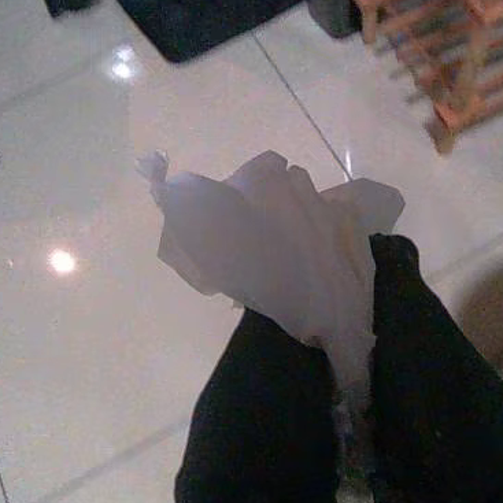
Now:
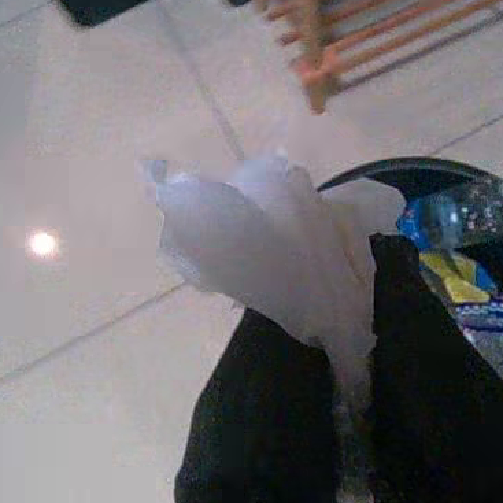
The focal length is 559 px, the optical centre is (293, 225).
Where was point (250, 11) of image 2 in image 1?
[359, 44]
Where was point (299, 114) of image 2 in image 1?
[422, 157]
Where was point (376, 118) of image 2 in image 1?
out of view
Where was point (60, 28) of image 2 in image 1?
[148, 64]
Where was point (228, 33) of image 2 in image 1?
[334, 69]
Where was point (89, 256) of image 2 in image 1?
[210, 315]
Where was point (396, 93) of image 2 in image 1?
out of view
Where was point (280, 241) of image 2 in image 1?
moved
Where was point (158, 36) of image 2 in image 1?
[258, 72]
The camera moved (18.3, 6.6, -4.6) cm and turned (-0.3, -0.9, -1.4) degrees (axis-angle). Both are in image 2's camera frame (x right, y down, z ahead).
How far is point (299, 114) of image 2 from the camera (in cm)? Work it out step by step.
In image 1: (422, 157)
Lens distortion: small
With the camera's turn undone = (422, 157) rotated by (0.3, 0.9, 1.4) degrees = (433, 157)
Shift in x = 433 − 299 = 134 px
Pixels from centre = 433 − 293 = 140 px
Depth = (focal length × move right − pixels from centre × move ahead) / shift = (559 × 18.3 − 140 × (-4.6)) / 134 = (10229.7 − (-644)) / 134 = 10873.7 / 134 = 81.1 cm
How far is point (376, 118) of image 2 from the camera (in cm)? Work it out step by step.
In image 1: out of view, so can't triangulate
Depth ≈ 78.4 cm
